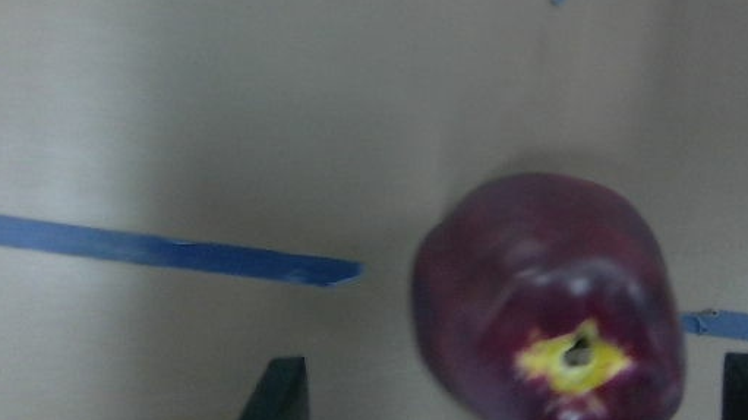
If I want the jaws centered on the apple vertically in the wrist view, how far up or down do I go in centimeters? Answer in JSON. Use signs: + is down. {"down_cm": -0.7}
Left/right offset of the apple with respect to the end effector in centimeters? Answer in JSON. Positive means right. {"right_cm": 1.0}
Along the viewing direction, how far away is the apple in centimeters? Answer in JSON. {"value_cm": 17.3}
